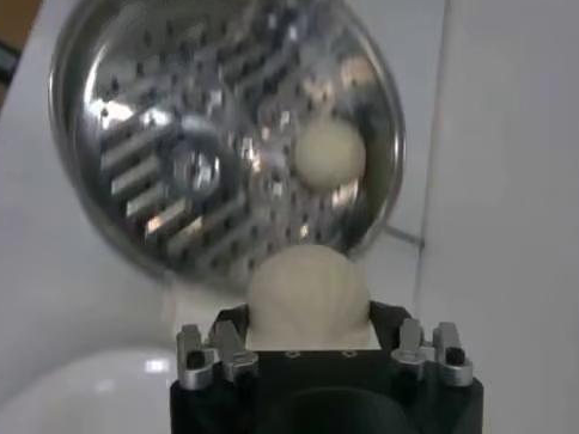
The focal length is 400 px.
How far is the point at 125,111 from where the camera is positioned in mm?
356

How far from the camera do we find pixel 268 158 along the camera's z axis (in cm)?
40.0

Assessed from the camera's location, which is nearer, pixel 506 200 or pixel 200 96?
pixel 200 96

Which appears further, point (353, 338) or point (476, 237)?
point (476, 237)

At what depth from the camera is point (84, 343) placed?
0.445m

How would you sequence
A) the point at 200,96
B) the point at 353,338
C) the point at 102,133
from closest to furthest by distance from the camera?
1. the point at 353,338
2. the point at 102,133
3. the point at 200,96

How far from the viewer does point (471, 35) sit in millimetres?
676

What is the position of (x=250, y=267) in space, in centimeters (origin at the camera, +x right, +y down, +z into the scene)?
(-3.8, 4.9, 38.3)

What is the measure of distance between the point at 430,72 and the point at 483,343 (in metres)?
0.465

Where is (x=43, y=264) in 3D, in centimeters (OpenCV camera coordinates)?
(-27.8, 5.4, 44.5)

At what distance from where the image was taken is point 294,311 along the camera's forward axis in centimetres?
22.2

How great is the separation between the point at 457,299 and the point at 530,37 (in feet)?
1.294

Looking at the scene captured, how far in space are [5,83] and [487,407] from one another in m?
1.375

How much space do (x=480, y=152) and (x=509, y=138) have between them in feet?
0.155

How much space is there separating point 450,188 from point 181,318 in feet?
1.609

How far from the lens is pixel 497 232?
0.532 m

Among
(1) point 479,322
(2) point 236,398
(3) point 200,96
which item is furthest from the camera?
(1) point 479,322

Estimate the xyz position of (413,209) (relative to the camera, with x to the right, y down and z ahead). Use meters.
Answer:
(0.201, -0.011, 0.637)

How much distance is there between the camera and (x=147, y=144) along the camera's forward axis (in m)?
0.360

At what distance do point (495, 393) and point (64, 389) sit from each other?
49.5 cm

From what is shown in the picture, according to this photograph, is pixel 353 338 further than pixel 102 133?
No

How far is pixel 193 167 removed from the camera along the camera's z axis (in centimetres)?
37.3

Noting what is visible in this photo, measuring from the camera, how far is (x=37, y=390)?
0.401m
